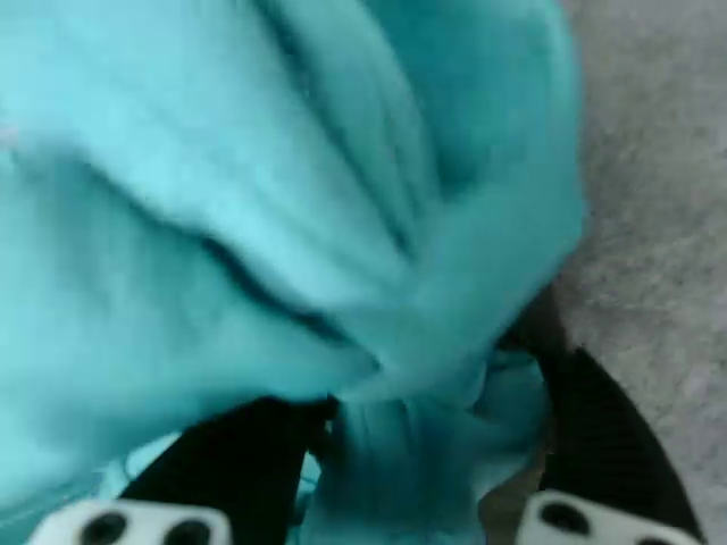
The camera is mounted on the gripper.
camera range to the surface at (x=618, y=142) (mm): 103
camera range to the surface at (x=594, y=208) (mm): 110
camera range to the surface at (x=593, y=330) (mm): 127
